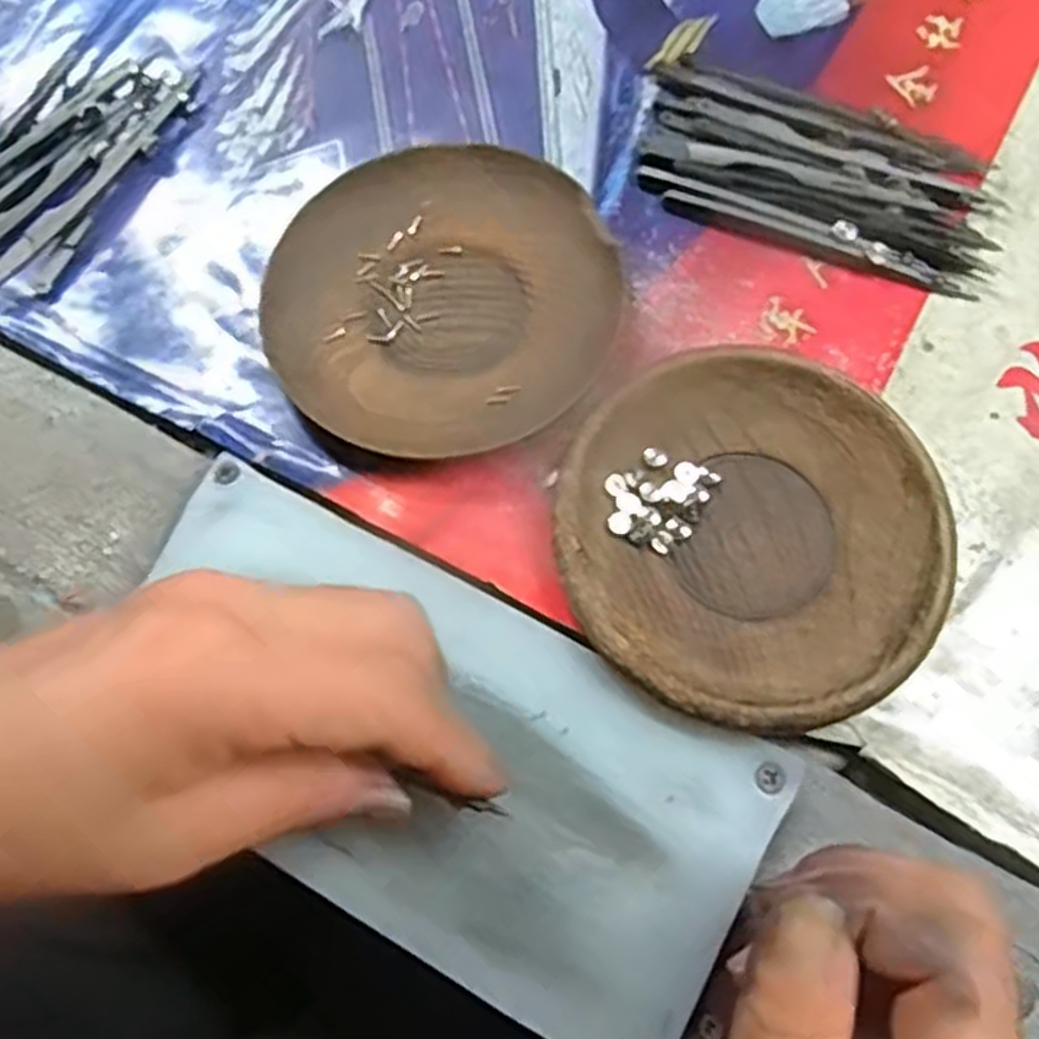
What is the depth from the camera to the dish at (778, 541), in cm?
27.1
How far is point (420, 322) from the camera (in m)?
0.296
